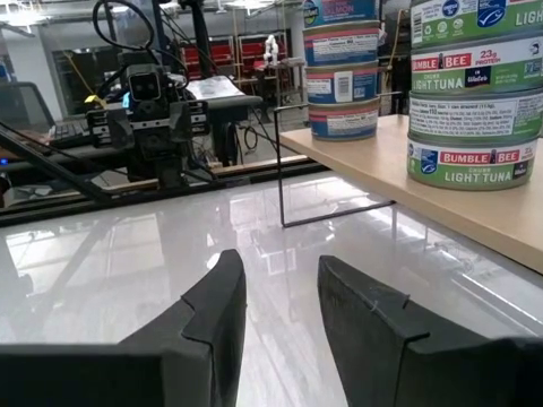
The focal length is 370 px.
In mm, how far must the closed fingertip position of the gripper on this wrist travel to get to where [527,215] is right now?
188

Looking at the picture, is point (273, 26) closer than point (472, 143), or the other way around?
point (472, 143)

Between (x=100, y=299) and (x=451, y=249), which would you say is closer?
(x=100, y=299)

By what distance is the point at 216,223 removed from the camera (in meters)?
0.609

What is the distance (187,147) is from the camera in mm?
757

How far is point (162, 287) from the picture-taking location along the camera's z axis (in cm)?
43.8

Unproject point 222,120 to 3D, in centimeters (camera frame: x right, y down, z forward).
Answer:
(-16.7, -27.9, 122.5)

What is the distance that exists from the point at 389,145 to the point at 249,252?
0.230 metres

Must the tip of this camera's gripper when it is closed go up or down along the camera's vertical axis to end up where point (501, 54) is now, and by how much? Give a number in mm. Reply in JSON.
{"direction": "up", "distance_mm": 109}

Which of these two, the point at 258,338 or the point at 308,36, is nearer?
the point at 258,338

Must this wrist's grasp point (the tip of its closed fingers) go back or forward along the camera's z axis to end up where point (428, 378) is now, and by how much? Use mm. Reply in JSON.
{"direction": "back", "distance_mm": 59}

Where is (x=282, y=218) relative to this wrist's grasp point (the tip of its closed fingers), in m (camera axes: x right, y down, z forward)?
(0.013, 0.005, 0.475)

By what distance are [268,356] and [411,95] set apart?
25.0 cm

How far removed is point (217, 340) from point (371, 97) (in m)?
0.419

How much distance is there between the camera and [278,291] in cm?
42.3

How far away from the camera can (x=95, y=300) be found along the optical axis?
16.51 inches

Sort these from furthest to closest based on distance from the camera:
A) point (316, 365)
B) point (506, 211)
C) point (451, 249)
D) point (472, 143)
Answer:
1. point (451, 249)
2. point (316, 365)
3. point (472, 143)
4. point (506, 211)

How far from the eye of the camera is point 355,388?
0.076 m

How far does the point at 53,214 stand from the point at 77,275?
0.290m

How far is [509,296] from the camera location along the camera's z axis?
0.394m

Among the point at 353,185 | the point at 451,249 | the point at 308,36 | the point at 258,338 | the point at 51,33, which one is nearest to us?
the point at 258,338

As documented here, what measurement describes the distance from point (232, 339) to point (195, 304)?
0.046ft

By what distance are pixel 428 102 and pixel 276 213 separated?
396 mm

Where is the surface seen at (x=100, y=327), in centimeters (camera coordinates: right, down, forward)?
(-18.2, 13.1, 37.4)

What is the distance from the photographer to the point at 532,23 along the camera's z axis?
0.731 ft

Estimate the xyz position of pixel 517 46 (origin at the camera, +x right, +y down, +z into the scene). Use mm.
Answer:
(146, -94, 227)

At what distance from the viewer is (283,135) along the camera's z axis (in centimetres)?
50.5
